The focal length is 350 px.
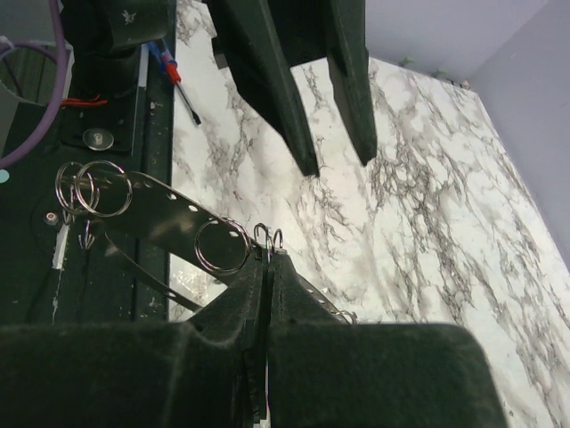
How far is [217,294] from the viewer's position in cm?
35.7

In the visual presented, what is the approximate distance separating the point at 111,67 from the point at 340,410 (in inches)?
16.76

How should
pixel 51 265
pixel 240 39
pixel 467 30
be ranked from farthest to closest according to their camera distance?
pixel 467 30 → pixel 51 265 → pixel 240 39

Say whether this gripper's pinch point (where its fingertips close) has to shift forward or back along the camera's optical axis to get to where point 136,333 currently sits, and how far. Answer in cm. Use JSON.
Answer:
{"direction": "back", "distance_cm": 11.6}

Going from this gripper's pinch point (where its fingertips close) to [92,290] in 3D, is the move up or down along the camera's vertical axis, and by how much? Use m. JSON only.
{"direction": "down", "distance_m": 0.047}

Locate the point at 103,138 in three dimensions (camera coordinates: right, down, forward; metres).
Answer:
(-0.201, -0.085, 0.378)

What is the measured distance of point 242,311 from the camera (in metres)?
0.084

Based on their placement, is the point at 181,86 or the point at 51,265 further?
the point at 181,86

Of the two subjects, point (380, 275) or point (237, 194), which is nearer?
point (237, 194)

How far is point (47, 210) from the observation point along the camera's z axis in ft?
1.069

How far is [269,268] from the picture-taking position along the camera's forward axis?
12.1cm

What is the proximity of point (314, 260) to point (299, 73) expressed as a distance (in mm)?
337

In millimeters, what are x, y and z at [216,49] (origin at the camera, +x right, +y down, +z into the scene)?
(-38, -89, 184)

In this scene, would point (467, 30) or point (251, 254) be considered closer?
point (251, 254)

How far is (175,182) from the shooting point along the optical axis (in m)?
0.398

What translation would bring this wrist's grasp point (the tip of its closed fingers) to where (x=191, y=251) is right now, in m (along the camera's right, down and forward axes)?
(-0.037, -0.004, 0.007)

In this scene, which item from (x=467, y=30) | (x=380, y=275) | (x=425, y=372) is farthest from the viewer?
(x=467, y=30)

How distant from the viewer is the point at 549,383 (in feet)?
1.603

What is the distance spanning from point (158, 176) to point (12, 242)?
0.495 ft

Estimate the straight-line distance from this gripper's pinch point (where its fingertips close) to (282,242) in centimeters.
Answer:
26.6

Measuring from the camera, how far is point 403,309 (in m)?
0.445

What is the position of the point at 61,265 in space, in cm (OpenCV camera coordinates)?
(-20.3, 4.4, 31.1)

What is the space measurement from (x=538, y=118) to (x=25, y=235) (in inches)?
35.35

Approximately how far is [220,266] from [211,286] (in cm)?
21.5

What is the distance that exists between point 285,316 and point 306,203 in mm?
384

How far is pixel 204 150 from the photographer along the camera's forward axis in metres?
0.434

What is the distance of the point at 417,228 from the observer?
526 mm
